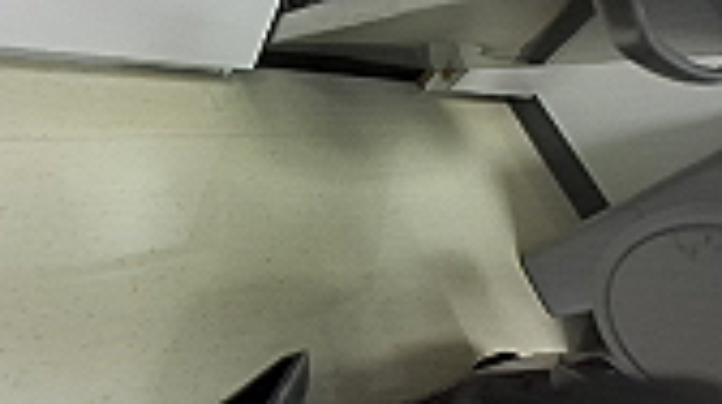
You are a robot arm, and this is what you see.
Query: Going by depth from the camera, is point (174, 358) the nearer one relative to point (45, 92)? (yes/no)
Result: Yes.
Query: Give me the range from the camera to point (517, 105). (Unit: cm) Leave out the unit.
Result: 153.0
Query: Can you tell how far point (565, 109) is from the camera? (Unit: cm) Leave out the unit.
Result: 132.8
